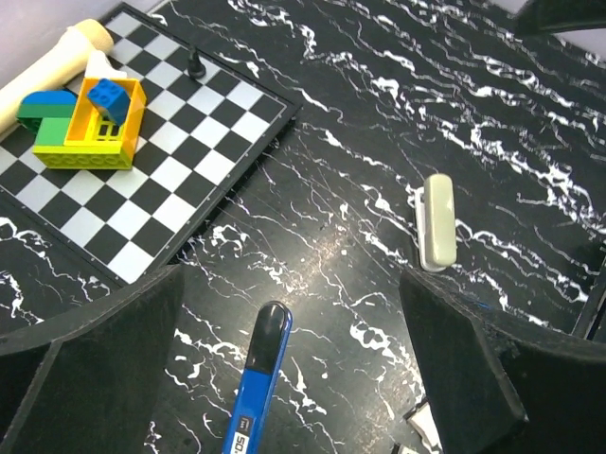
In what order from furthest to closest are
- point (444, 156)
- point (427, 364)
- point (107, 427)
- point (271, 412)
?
point (444, 156) → point (271, 412) → point (427, 364) → point (107, 427)

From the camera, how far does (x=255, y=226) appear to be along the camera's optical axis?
1.440 feet

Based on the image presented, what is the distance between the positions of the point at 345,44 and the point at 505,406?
22.37 inches

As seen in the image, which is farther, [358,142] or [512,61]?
[512,61]

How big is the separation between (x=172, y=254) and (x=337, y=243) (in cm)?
18.5

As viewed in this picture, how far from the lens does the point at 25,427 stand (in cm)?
6.5

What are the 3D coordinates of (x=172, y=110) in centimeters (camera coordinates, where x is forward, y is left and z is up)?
(46.8, 15.6, 15.2)

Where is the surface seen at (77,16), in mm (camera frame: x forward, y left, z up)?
(488, 292, 285)

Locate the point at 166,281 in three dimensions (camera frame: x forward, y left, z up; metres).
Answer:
(0.129, 0.045, -0.018)

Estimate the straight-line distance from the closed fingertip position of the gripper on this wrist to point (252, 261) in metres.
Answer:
0.28

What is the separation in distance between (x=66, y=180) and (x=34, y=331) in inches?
16.15

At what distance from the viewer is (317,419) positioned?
36.7 cm

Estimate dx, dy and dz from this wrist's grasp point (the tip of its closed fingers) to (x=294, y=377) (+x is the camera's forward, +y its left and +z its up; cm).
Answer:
(23.1, -0.1, -13.4)

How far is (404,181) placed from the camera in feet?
1.54

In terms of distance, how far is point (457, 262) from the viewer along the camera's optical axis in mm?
433

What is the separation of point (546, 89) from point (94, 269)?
0.65 m

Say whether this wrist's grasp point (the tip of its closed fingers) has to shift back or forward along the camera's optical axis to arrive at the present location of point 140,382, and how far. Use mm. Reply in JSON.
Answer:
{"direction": "back", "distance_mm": 41}

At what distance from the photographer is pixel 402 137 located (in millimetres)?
494

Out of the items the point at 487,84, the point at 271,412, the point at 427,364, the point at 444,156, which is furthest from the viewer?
the point at 487,84

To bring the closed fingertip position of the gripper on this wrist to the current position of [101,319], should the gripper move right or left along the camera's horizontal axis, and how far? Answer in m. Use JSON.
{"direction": "left", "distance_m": 0.045}

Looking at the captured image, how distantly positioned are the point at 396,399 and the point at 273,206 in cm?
25.0

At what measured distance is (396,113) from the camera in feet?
1.67

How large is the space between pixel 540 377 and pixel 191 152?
434 mm

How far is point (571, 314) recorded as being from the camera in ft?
1.37

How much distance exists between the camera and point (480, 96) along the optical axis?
1.724 feet

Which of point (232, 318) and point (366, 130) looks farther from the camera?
point (366, 130)
